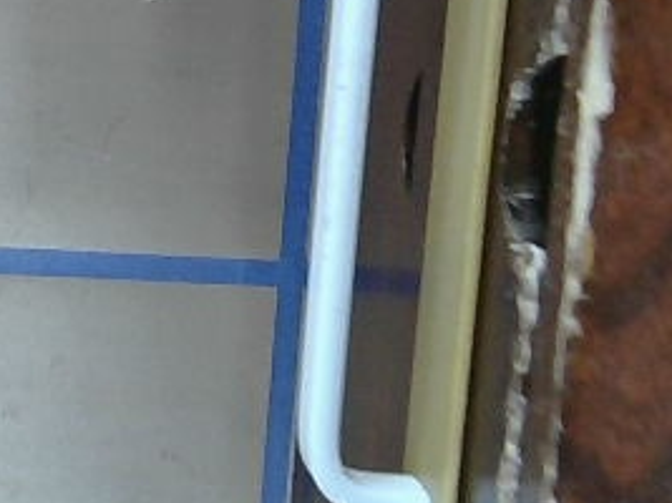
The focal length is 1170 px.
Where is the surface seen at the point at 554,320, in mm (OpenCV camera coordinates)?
(42, 13, 239)

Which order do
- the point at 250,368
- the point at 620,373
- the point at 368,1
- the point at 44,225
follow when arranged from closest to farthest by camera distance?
the point at 620,373 < the point at 368,1 < the point at 44,225 < the point at 250,368

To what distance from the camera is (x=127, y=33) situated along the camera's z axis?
1.346ft

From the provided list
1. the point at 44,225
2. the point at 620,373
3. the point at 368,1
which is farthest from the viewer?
the point at 44,225

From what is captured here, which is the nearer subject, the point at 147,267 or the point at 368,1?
the point at 368,1

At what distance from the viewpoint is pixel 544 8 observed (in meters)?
0.245

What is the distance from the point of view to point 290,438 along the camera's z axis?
44.9cm

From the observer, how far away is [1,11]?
39.8cm

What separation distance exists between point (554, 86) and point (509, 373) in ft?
0.197

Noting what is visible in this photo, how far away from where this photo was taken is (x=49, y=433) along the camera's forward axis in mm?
427

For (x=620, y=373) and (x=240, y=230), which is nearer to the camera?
(x=620, y=373)

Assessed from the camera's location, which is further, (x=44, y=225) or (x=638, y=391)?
(x=44, y=225)

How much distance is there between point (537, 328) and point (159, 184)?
210 millimetres

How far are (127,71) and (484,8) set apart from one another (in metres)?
0.183

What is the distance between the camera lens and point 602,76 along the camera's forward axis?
22.9 cm

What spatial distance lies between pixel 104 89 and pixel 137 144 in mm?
23

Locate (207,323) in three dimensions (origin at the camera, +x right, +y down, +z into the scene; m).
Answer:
(-0.048, 0.027, 0.434)

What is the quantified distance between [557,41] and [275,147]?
0.200m

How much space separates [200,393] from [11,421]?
0.233ft

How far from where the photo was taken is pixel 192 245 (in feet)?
1.405

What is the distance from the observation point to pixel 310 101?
1.411ft

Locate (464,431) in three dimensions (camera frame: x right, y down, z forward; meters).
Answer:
(0.028, 0.041, 0.274)

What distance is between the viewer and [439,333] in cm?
27.9
